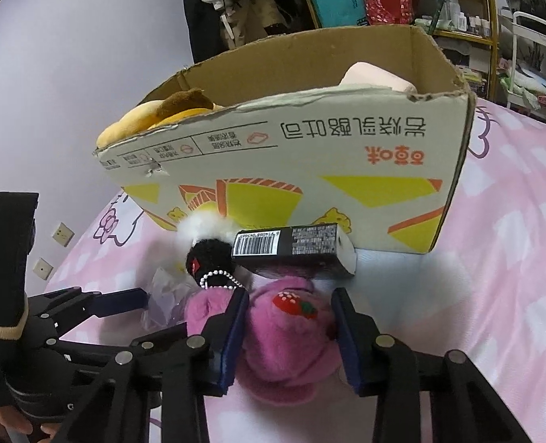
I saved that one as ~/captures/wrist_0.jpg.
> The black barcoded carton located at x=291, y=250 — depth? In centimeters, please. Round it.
13cm
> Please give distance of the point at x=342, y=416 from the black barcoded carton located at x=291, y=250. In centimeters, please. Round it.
10cm
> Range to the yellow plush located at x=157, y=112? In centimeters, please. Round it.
15cm
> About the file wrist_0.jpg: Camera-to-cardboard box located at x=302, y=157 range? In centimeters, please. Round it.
11cm
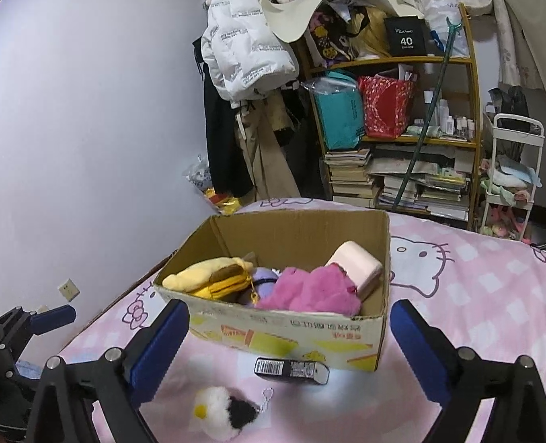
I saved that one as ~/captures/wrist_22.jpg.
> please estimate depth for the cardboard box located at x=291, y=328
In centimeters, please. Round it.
19cm
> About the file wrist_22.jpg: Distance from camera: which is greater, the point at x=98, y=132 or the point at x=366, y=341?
the point at x=98, y=132
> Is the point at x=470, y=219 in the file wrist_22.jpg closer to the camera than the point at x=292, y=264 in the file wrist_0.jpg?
no
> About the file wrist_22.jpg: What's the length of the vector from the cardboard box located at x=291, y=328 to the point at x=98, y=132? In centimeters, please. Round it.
119cm
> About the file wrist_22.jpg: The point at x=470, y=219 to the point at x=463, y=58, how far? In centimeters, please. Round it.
65cm
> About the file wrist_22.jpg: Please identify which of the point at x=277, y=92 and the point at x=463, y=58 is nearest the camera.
the point at x=463, y=58
